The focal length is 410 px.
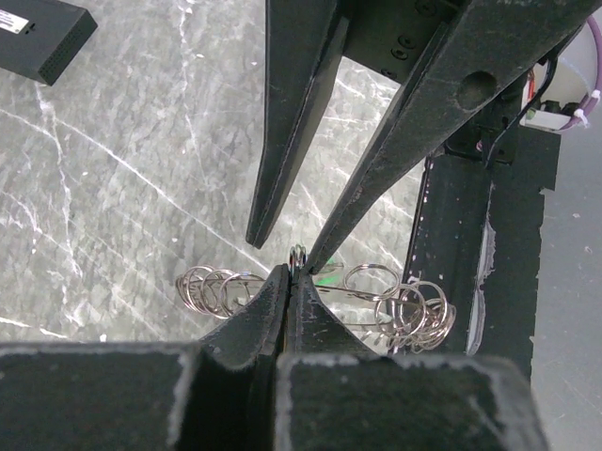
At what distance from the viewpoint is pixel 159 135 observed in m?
0.45

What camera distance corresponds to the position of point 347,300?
37.1 cm

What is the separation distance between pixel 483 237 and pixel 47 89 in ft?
1.67

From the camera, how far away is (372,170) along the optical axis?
0.11 meters

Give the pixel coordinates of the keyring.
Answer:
(296, 253)

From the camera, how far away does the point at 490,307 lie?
357mm

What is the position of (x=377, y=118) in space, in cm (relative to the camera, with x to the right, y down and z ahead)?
(8.3, -11.5, 43.5)

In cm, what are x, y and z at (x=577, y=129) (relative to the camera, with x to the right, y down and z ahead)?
(28.7, -10.0, 41.2)

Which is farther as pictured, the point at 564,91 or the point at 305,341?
the point at 564,91

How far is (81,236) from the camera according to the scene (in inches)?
16.26

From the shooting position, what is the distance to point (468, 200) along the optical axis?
1.296ft

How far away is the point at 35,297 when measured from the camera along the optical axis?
394mm

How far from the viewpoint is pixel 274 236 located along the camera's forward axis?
0.40 meters

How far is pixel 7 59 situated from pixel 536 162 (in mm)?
592

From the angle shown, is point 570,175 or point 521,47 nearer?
point 521,47

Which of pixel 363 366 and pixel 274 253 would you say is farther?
pixel 274 253

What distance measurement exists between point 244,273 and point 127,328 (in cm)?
12.2
